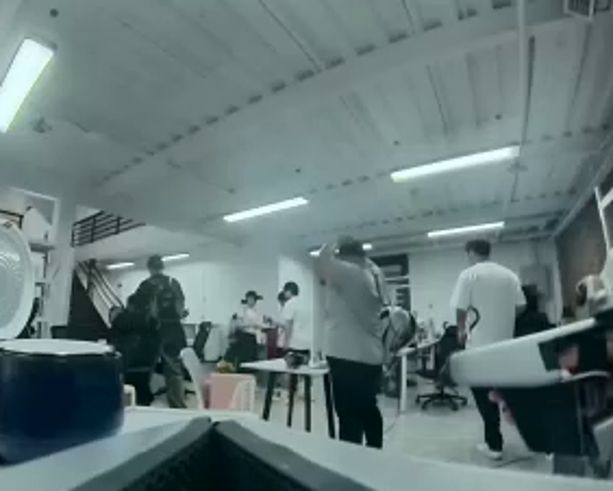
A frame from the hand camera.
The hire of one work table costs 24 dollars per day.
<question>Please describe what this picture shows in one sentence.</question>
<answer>The picture shows a large indoor workspace with several people standing among tables and office chairs beneath bright ceiling lights, with a dark blue rounded object in the left foreground.</answer>
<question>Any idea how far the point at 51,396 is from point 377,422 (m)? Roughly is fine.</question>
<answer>about 2.2 m</answer>
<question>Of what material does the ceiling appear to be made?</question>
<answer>Ridged metal panels, apparently.</answer>
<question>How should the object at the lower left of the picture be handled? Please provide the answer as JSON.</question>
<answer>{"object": "dark blue rounded object", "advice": "Approach slowly, hold it steadily by its sides, and keep it upright while moving it."}</answer>
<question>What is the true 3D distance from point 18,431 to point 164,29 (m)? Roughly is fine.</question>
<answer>about 2.3 m</answer>
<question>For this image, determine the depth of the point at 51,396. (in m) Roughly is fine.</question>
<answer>about 0.4 m</answer>
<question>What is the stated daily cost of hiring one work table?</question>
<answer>The stated cost is 24 dollars per day.</answer>
